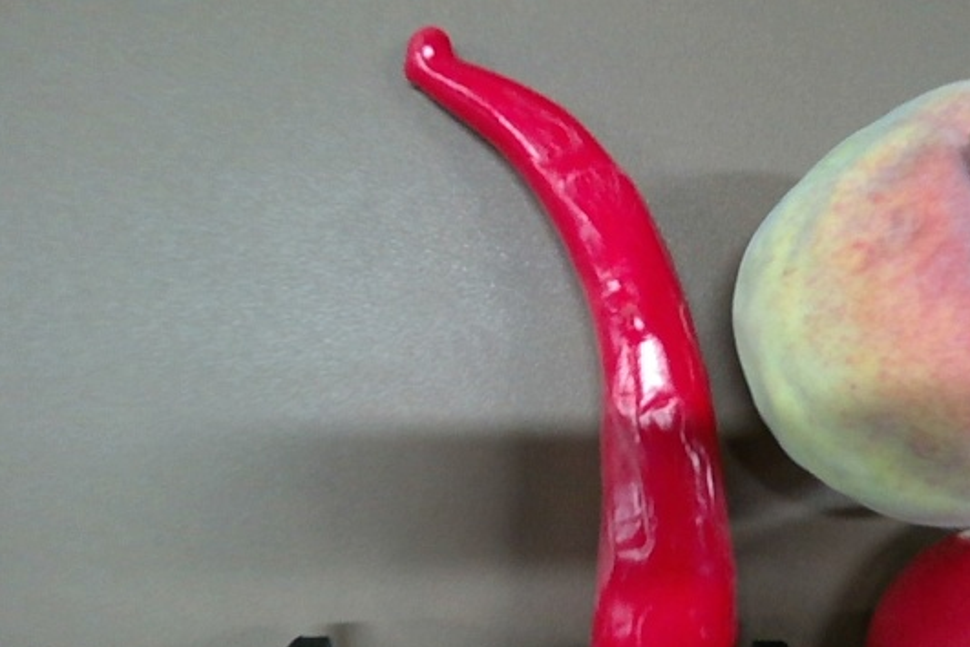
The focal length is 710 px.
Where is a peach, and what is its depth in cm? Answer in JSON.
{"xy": [925, 373], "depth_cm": 10.8}
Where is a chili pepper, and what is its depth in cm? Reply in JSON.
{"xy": [665, 596], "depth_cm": 13.5}
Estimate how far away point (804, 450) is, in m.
0.128
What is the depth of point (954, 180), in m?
0.114
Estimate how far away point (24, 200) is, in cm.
14.6
